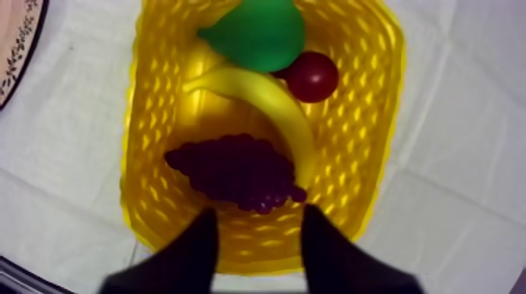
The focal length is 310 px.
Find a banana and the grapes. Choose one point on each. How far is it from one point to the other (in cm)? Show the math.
Banana: at (266, 98), depth ≈ 24.7 cm
Grapes: at (234, 168), depth ≈ 24.2 cm
Difference in the image plane ≈ 6.3 cm
Depth difference = 24.7 - 24.2 = 0.5 cm
Distance = √(difference in the image plane² + depth difference²) = √(6.3² + 0.5²) = 6.3 cm
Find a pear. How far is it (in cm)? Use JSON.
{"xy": [258, 32], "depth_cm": 21.4}
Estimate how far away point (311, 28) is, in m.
0.258
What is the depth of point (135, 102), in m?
0.166
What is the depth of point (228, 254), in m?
0.221
